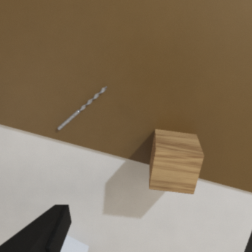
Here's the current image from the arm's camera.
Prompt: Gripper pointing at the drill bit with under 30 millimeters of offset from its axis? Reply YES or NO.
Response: NO.

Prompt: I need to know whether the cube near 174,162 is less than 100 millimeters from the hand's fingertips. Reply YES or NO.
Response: YES.

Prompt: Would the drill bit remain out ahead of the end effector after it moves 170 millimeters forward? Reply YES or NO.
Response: NO.

